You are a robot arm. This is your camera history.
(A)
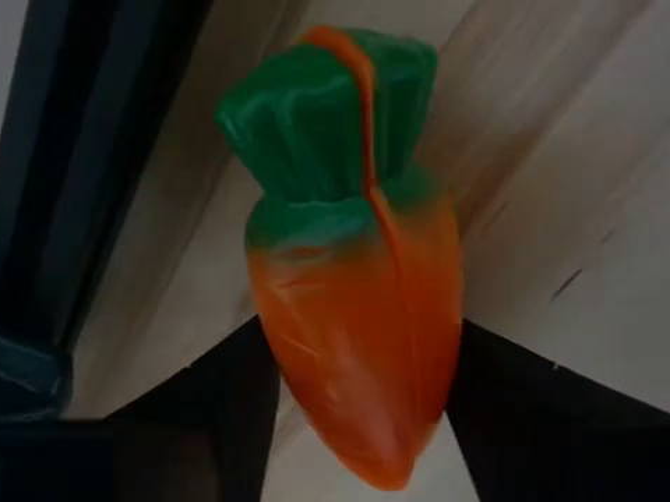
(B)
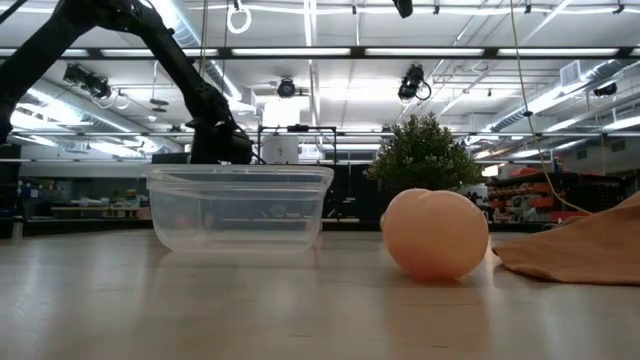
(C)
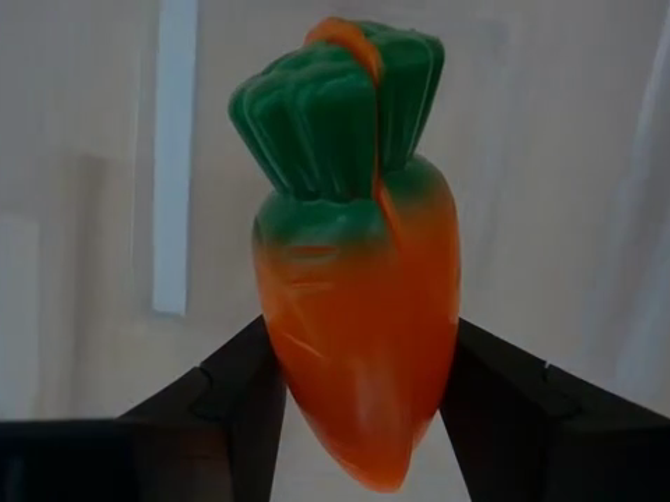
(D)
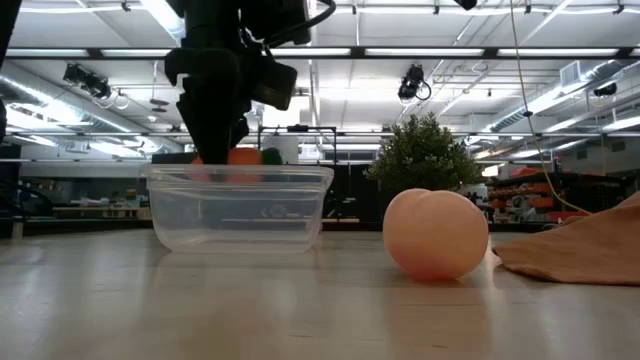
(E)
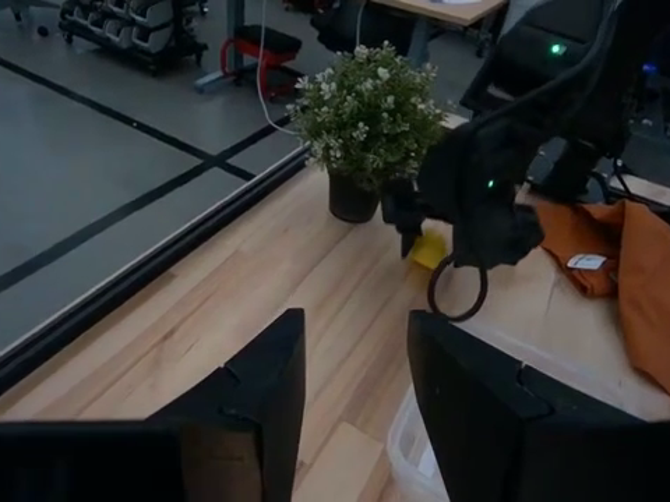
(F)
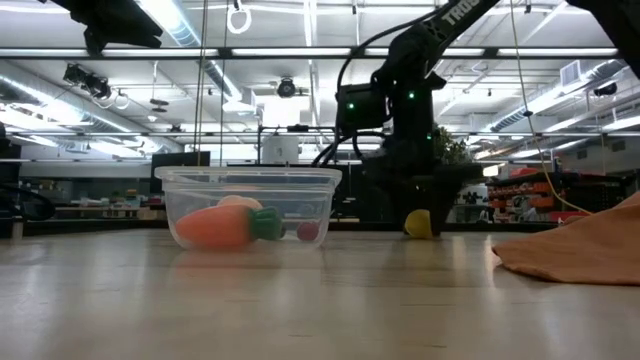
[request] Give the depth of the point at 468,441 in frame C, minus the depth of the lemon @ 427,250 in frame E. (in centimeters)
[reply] -47.5 centimeters
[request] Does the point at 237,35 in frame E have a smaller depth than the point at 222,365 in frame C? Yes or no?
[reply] no
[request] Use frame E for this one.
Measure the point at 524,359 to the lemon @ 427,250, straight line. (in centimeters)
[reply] 18.9 centimeters
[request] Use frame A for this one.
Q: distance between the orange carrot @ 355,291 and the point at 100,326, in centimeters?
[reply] 8.5 centimeters
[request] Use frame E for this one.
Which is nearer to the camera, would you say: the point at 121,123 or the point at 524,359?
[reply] the point at 524,359
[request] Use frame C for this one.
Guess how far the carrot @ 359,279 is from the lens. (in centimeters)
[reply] 7.1 centimeters
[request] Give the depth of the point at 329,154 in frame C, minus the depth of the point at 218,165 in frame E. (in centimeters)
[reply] -223.4 centimeters
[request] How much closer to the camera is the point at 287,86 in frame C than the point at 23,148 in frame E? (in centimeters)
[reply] 212.1 centimeters
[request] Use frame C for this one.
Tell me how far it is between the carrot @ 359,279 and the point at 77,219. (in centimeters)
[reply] 13.1 centimeters
